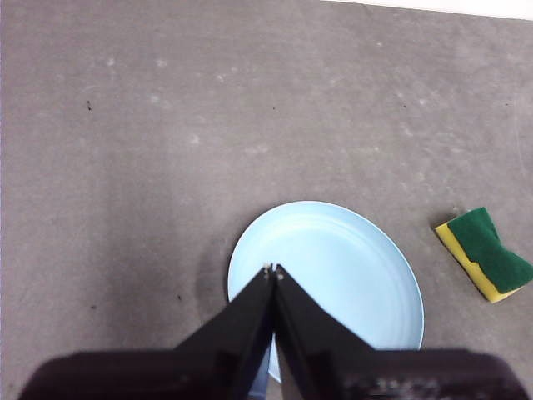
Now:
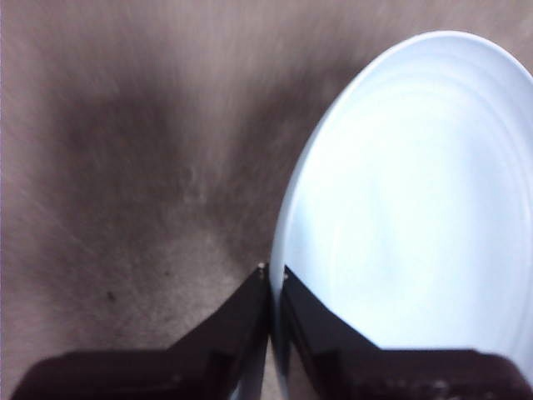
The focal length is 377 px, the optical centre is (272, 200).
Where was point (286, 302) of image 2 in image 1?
on the gripper
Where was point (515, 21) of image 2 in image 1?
[410, 171]
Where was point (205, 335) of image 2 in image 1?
on the gripper
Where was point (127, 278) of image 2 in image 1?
[187, 289]
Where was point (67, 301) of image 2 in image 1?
[156, 298]
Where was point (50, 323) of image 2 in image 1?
[146, 308]
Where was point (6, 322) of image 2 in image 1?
[124, 305]
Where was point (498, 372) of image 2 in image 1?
on the gripper
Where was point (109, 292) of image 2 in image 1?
[177, 296]
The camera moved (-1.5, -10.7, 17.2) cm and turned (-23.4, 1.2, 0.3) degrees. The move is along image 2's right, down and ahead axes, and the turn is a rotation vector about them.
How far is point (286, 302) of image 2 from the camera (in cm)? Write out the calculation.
Same point in image 1: it moves with the camera, so can't triangulate
Estimated depth ≈ 10.3 cm
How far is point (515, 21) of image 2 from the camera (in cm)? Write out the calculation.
Same point in image 1: (410, 171)
Lens distortion: small
With the camera's turn undone = (410, 171) rotated by (23.4, -1.2, -0.3) degrees = (417, 1)
Shift in x = 417 − 515 = -98 px
Pixels from centre = 417 − 272 = 145 px
Depth = (focal length × move right − pixels from centre × move ahead) ÷ shift = (377 × (-1.5) − 145 × 17.2) ÷ (-98) = (-565.5 − 2494) ÷ (-98) = -3059.5 ÷ (-98) = 31.2 cm
